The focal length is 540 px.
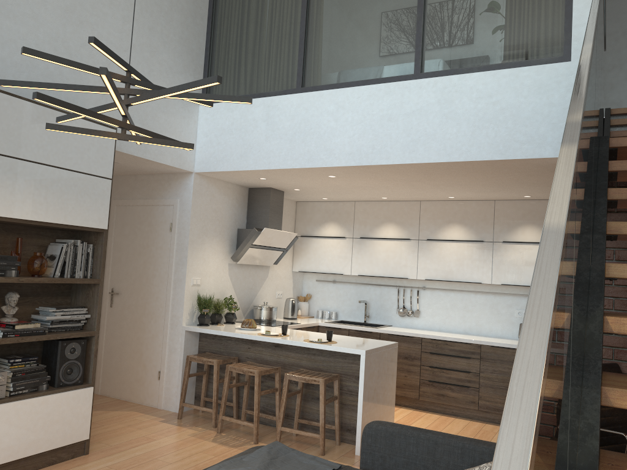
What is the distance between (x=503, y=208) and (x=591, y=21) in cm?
462

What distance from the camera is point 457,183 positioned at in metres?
5.24

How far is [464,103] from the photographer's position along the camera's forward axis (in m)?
4.26

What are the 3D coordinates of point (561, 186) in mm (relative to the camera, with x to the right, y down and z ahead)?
(339, -66, 744)

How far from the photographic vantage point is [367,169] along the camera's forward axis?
4.81 metres

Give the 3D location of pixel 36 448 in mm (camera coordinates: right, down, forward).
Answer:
(-1876, 1449, 3677)

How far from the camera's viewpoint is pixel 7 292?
381cm

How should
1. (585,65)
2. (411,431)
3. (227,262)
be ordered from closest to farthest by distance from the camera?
(585,65) → (411,431) → (227,262)

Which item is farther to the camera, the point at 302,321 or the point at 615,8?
the point at 615,8

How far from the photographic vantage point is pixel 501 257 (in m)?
6.02

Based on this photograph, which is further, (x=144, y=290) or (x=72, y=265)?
(x=144, y=290)

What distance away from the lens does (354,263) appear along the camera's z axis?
6862mm

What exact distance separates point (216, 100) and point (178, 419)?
371 centimetres

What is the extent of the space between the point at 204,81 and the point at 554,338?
1695 mm

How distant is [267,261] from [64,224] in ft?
9.78

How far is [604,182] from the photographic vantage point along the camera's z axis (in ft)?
7.87

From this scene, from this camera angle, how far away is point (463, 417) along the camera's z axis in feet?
19.2

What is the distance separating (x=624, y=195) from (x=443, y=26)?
104 inches

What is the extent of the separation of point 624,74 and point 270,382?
6.29 m

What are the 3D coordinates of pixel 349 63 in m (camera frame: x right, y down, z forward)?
(0.32, -1.53, 4.84)

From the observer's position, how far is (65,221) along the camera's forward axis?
3.83m

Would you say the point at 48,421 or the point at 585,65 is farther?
the point at 48,421

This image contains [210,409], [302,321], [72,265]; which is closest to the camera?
[72,265]
